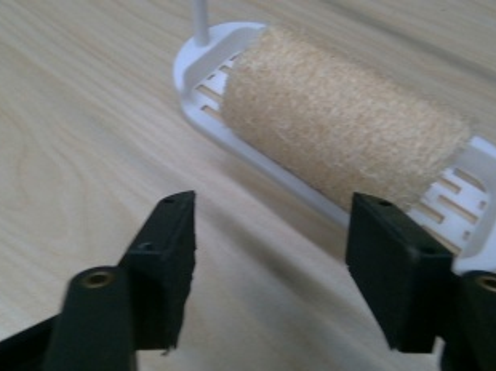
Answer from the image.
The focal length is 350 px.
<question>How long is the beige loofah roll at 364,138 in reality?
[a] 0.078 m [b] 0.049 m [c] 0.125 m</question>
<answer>a</answer>
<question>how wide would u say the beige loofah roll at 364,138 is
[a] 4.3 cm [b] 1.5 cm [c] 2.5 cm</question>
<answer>a</answer>
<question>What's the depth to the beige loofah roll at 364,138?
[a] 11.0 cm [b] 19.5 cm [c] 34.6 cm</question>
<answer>a</answer>
